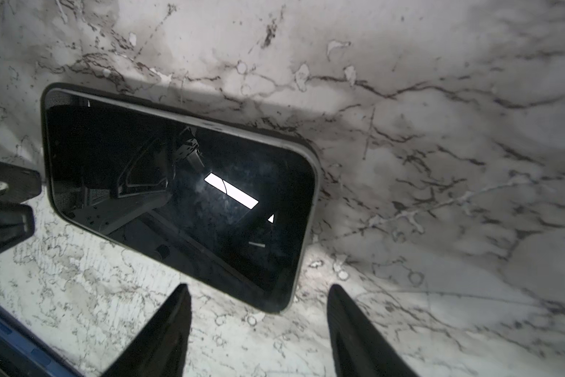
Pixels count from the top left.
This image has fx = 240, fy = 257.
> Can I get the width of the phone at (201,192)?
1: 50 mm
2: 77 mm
2: 77 mm
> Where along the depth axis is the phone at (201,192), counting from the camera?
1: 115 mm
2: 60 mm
1: 115 mm
